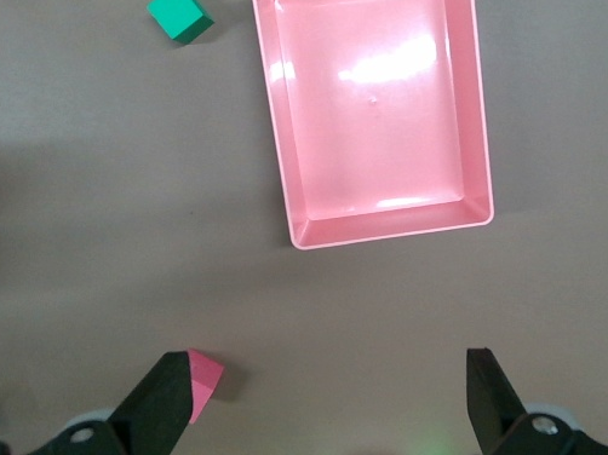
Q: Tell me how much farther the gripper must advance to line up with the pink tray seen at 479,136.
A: approx. 40.0 centimetres
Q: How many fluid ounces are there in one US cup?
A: There are 8 US fluid ounces in one US cup.
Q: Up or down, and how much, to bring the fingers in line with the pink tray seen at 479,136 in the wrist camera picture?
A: 7.3 centimetres up
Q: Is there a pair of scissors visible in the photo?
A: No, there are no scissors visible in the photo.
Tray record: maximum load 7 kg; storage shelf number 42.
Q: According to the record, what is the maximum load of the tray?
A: 7 kg
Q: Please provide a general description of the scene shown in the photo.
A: The photo looks down on a plain grey surface holding a shiny, empty pink tray and a green block. Two dark gripper fingers enter from the lower corners, and a pink object is visible beside the left one.
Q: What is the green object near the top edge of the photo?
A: It is a small green block.
